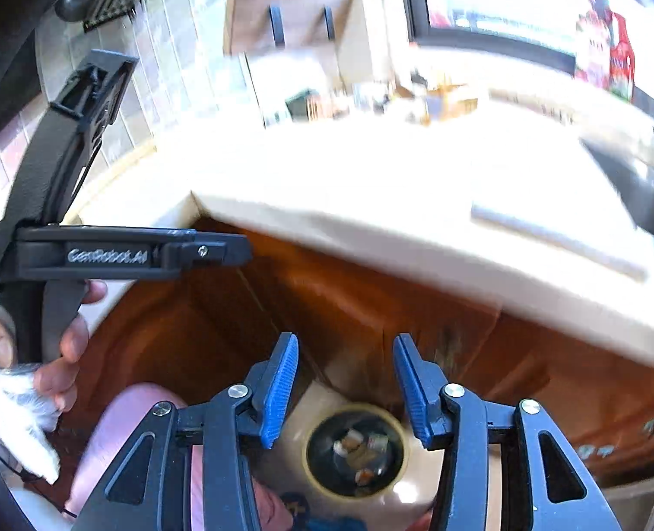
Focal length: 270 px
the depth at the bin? 62.9 centimeters
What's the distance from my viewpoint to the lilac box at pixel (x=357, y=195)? not found
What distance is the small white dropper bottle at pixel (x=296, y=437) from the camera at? not in this picture
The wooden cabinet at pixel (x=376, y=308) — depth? 23.9 centimeters
